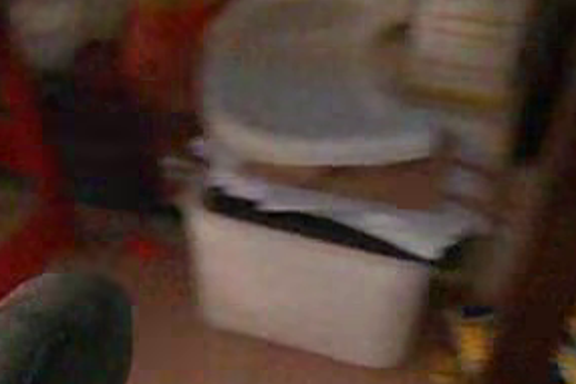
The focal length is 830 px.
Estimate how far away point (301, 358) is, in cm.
107.9
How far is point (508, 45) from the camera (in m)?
1.022
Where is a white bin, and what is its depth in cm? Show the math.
Position in the image: (339, 302)
Opposite edges: (193, 257), (415, 323)
Size in pixels = √((415 − 193)² + (323 − 257)²) = 232 px
True size ≈ 28.8 cm
Depth = focal length × true size / size in pixels = 830 × 28.8 / 232 = 103.0 cm
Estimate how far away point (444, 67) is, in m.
1.061
